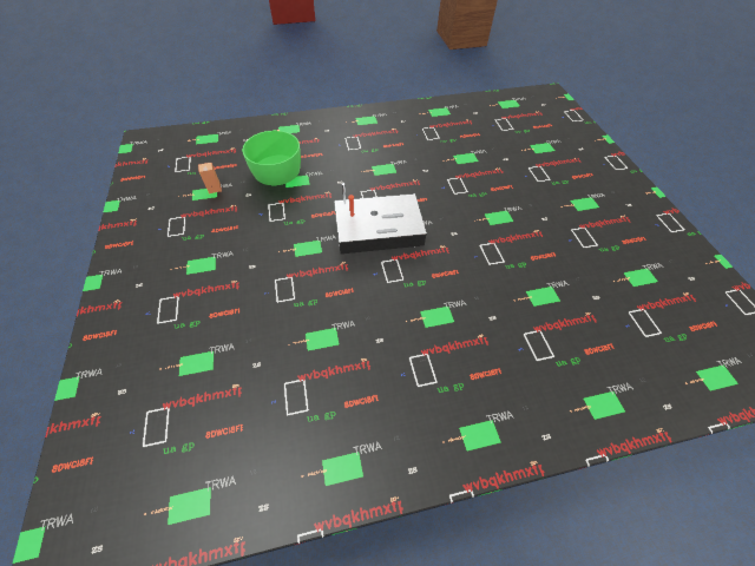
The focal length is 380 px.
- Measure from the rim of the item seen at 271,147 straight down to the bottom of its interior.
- Roughly 2.6 inches
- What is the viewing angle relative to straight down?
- Roughly 35 degrees
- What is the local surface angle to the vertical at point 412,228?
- Roughly 89 degrees
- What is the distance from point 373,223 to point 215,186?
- Roughly 15.9 inches
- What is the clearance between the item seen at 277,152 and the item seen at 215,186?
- Roughly 3.0 inches
